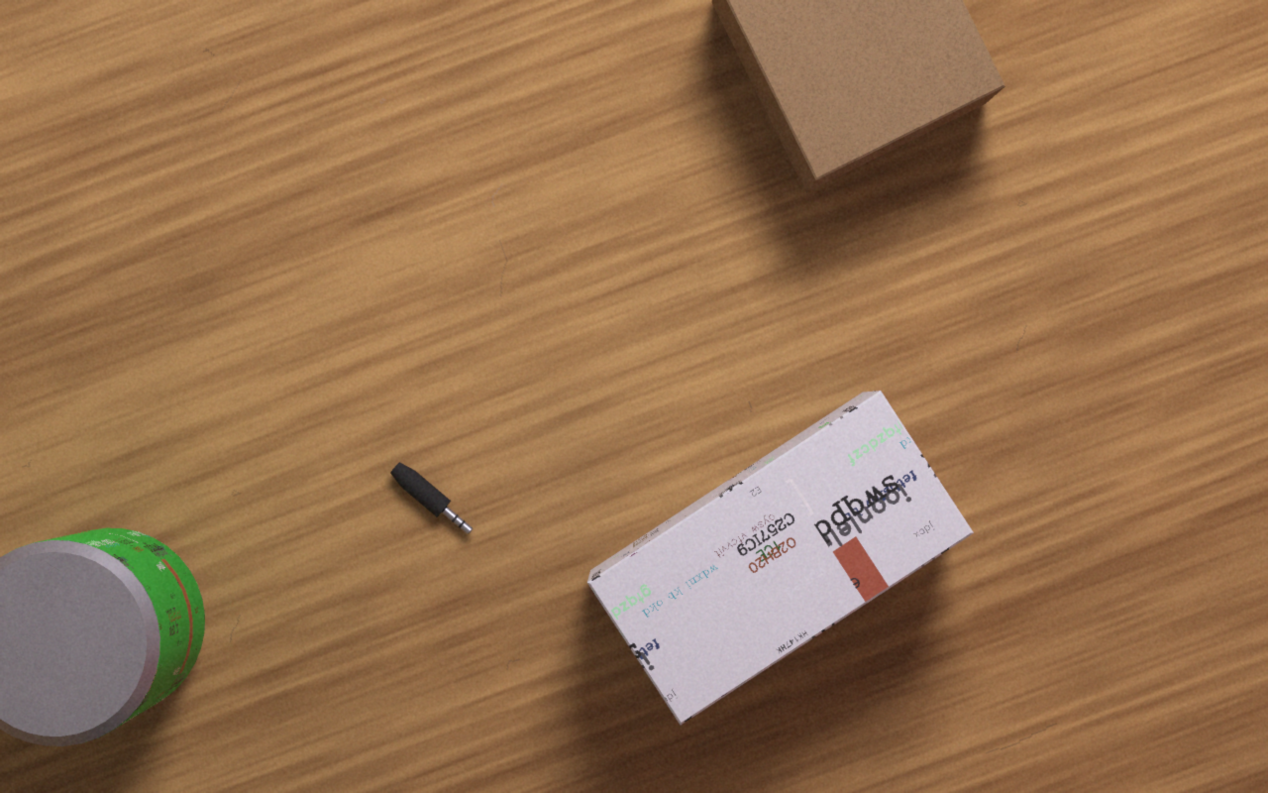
The distance between the camera and the can at (92, 633) comes out to ninety-six centimetres.
Measured point to point, the can at (92, 633) and the plug at (427, 495) are sixteen centimetres apart.
Looking through the camera, the box at (778, 554) is about ninety-nine centimetres away.
